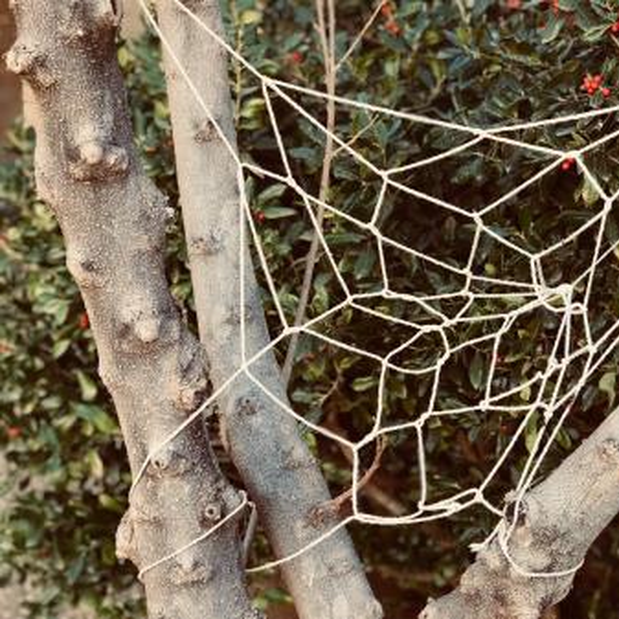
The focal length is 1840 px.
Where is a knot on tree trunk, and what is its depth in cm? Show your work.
Position in the image: (98, 162)
Edge pixels: (70, 164), (127, 158)
Size in the image = sqrt((127 - 70)^2 + (164 - 158)^2) = 57 px
Actual size ≈ 3.8 cm
Depth = focal length * actual size / size in the image = 1840 * 3.8 / 57 = 122.7 cm
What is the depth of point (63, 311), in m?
1.61
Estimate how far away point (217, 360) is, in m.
1.34
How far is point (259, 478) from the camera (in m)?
1.34
